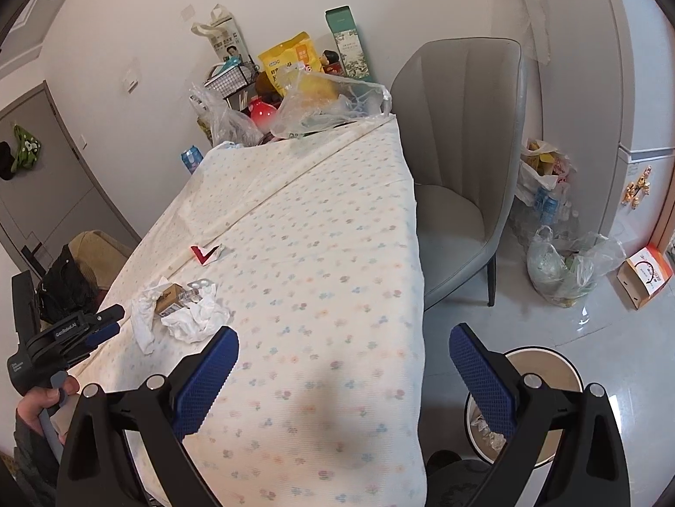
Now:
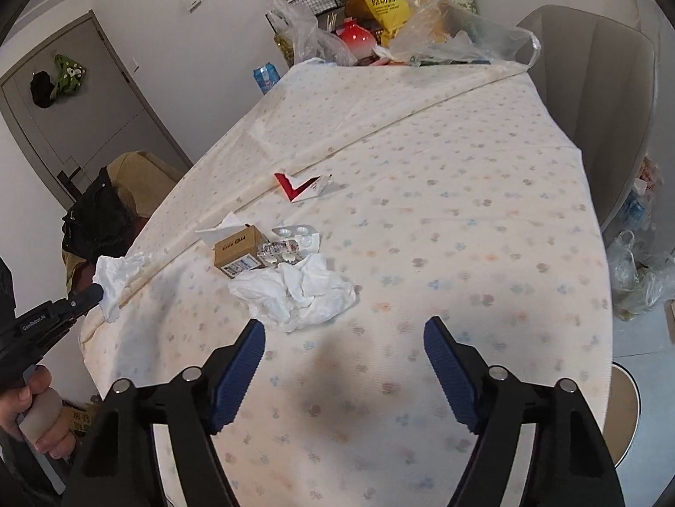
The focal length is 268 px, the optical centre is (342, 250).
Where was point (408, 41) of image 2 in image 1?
[282, 124]
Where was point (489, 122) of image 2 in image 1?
[339, 179]
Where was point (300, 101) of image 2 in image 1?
[215, 182]
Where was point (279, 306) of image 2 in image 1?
[188, 327]
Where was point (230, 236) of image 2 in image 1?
[163, 291]
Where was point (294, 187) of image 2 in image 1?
[203, 255]
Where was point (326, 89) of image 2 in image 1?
[233, 170]
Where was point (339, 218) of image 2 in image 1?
[227, 272]
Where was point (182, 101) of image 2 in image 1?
[127, 179]
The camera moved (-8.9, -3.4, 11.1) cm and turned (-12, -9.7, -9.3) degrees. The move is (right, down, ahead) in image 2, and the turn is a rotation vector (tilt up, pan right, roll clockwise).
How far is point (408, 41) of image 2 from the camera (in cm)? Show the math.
Match in image 1: (282, 124)
Lens distortion: too large to triangulate
Depth by eye ≈ 29.2 cm
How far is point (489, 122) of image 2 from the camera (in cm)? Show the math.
Match in image 1: (339, 179)
Lens distortion: too large to triangulate
Depth by eye ≈ 25.5 cm
